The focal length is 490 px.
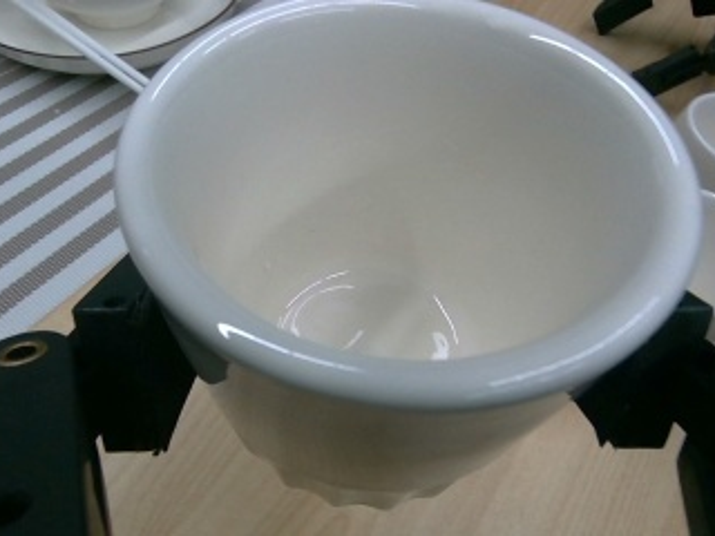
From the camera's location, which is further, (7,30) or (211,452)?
(7,30)

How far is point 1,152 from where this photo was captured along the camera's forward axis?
26.1 cm

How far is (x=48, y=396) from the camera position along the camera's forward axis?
0.061 meters

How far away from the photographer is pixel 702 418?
0.242 feet

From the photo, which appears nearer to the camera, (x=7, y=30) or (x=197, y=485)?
(x=197, y=485)

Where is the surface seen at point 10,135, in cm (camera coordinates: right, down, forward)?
(-19.9, -7.6, 26.9)

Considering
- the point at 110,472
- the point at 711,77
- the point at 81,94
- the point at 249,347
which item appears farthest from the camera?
the point at 711,77

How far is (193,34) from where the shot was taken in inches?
11.85

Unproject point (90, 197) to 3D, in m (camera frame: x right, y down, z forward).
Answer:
(-0.142, -0.037, 0.252)

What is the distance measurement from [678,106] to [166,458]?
0.397m

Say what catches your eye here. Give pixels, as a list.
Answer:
- plate (92, 39)

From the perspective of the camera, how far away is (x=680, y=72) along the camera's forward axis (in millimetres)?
330

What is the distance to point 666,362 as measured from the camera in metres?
0.078

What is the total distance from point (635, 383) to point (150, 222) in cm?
7.8

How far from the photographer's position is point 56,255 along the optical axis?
9.10 inches

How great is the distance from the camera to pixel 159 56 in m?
0.287
